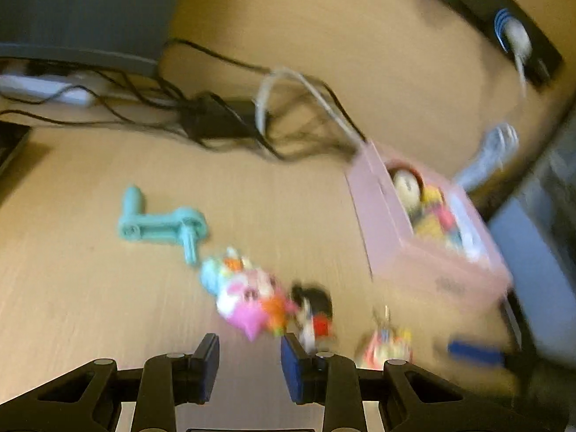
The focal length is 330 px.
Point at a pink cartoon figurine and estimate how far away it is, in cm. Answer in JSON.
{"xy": [251, 299], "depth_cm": 21.2}
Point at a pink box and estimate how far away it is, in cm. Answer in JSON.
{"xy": [414, 261], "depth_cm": 29.5}
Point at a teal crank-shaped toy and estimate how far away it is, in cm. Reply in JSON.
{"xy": [182, 227], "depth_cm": 24.8}
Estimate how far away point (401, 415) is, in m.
0.07
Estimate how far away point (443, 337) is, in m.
0.30
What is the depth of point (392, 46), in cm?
33.9
